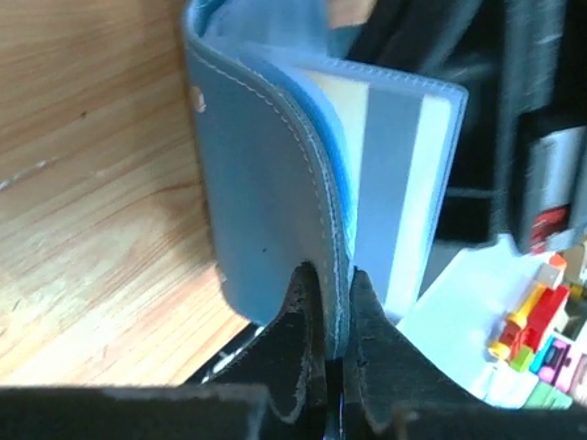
### Which one is more distant from the lens: pixel 368,221 or pixel 33,410?
pixel 368,221

### Estimate the true distance between pixel 42,66 and pixel 292,292.
7.6 cm

### Determine whether pixel 313,401 is located at a distance greater than 3 cm from the camera. Write 1 for yes and 0 for no.
1

### How much distance separates the camera from pixel 296,76?
12.1 cm

### Along the viewing direction, how far away is pixel 292,292?
12.2 cm

### How far are pixel 458,238 and pixel 33,410 from each other?
15.0 cm

### Find the distance between pixel 458,238 and the camera.
16.9 cm

